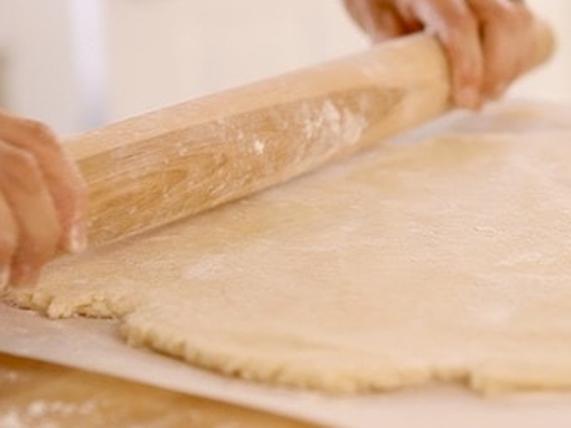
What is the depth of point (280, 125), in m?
1.185
